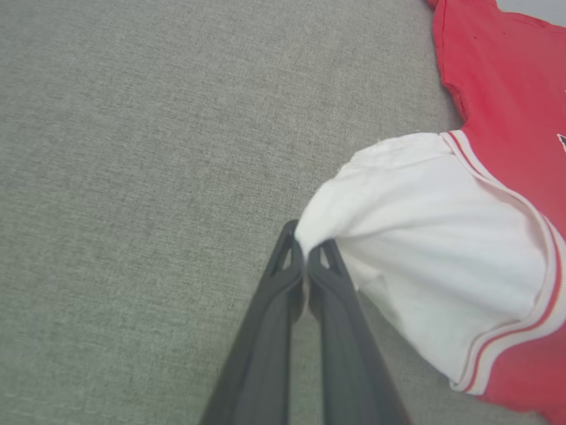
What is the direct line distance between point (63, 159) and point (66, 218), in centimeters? 3.3cm
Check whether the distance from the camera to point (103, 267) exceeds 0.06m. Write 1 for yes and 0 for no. 1
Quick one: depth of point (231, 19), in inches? 8.8in
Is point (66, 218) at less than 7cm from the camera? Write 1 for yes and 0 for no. 0
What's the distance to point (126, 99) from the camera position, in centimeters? 18.1cm
